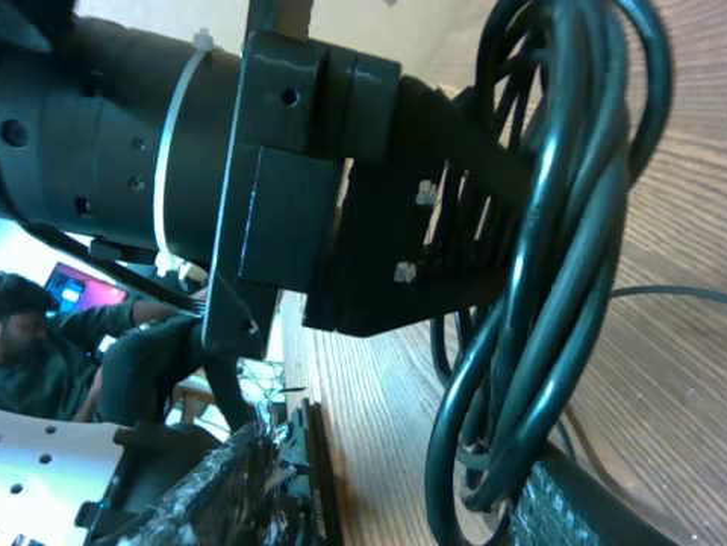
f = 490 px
In three-dimensional space, how far apart are the surface at (518, 329) and the surface at (608, 395), in cm?
Answer: About 19.9 cm.
Which is nearer in depth, the surface at (518, 329) or the surface at (421, 202)?
Answer: The surface at (518, 329).
Which is at a greater distance from the camera, the surface at (608, 395) or the surface at (121, 382)?
Answer: The surface at (121, 382).
Length of the straight line joining the surface at (406, 352) and the surface at (421, 202), in cm?
Answer: About 32.0 cm.
Which one's nearer, the surface at (403, 279) or the surface at (320, 137)?
Answer: The surface at (320, 137).
What's the camera depth reading for the surface at (406, 352), in cm?
Answer: About 42.9 cm.
The surface at (320, 137) is how far from the surface at (121, 382), in cm?
Answer: About 163.2 cm.
